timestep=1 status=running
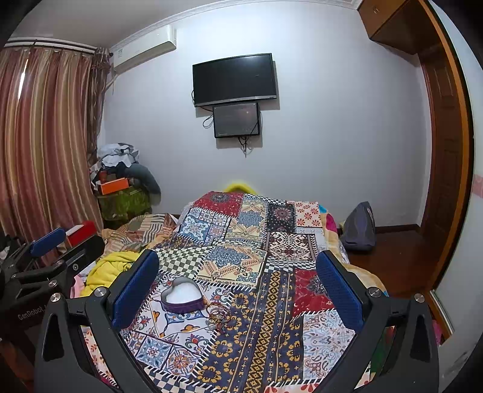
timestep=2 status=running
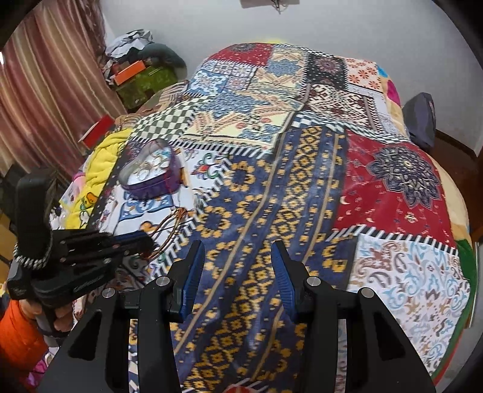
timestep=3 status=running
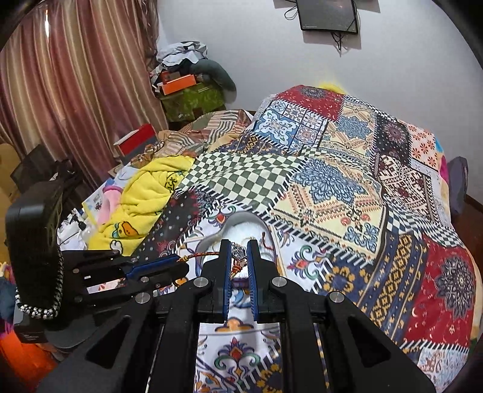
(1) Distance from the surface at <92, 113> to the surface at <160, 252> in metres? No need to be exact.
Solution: 1.7 m
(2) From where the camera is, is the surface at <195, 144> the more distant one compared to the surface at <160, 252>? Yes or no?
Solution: yes
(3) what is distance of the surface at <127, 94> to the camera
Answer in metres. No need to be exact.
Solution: 1.3 m
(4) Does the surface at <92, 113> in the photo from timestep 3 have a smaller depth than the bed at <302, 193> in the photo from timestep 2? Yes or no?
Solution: no
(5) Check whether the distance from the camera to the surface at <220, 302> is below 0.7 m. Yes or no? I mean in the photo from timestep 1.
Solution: yes
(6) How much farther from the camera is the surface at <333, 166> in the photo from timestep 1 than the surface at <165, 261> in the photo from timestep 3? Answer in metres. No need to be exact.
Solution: 1.3 m
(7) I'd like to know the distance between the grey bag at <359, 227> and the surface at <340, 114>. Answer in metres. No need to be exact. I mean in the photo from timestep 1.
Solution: 1.0 m
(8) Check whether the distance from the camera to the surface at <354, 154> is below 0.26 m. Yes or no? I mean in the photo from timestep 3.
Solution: no
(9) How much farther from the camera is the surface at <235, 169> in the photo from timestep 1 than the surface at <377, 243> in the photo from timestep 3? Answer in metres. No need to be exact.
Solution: 1.5 m
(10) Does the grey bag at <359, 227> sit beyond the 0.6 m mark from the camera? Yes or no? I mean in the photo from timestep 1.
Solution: yes
